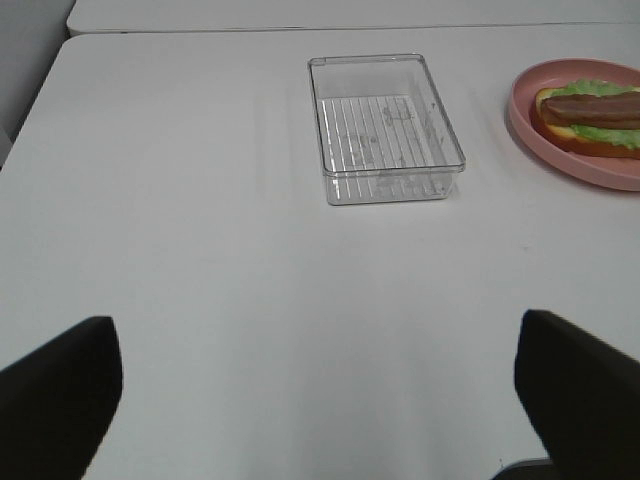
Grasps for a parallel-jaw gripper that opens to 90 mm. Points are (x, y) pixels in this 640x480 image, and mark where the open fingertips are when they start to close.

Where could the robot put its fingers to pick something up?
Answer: [[308, 141], [331, 139]]

